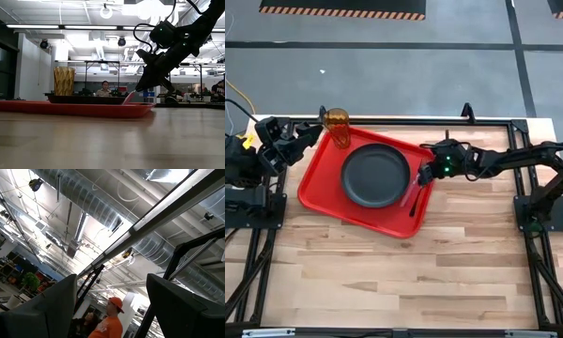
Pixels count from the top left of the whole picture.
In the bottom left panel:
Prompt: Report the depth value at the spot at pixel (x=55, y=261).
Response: I'd say 577.0 centimetres.

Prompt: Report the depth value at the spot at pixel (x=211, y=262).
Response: I'd say 326.0 centimetres.

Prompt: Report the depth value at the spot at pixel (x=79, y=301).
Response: I'd say 196.7 centimetres.

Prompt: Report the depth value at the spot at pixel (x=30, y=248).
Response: I'd say 559.9 centimetres.

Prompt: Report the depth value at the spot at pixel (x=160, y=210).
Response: I'd say 136.9 centimetres.

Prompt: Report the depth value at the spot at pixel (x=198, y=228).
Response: I'd say 199.6 centimetres.

